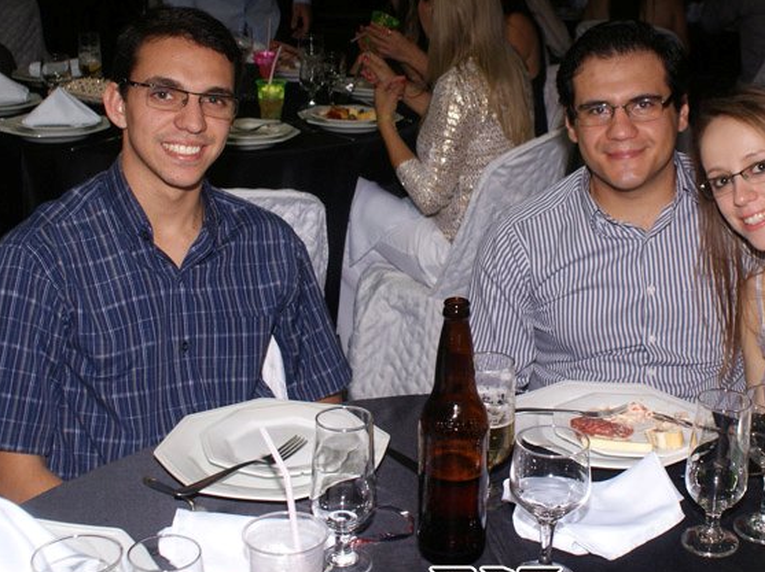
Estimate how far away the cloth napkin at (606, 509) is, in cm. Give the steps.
Edges: (521, 538), (672, 482)
Real span ≈ 18.6 cm
Span in the image = √((672 - 521)² + (538 - 482)²) = 161 px
Focal length ≈ 1180 px
Depth = focal length · real span / span in the image = 1180 · 18.6 / 161 = 136.3 cm
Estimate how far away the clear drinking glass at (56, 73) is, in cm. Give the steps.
Edges: (55, 57), (55, 89)
Real span ≈ 9.5 cm
Span in the image = 89 - 57 = 32 px
Depth = focal length · real span / span in the image = 1180 · 9.5 / 32 = 350.3 cm
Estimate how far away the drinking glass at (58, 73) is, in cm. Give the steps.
Edges: (55, 57), (55, 89)
Real span ≈ 9.5 cm
Span in the image = 89 - 57 = 32 px
Depth = focal length · real span / span in the image = 1180 · 9.5 / 32 = 350.3 cm
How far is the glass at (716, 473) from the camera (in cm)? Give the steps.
Edges: (725, 390), (708, 558)
Real span ≈ 18.5 cm
Span in the image = √((725 - 708)² + (558 - 390)²) = 169 px
Depth = focal length · real span / span in the image = 1180 · 18.5 / 169 = 129.2 cm
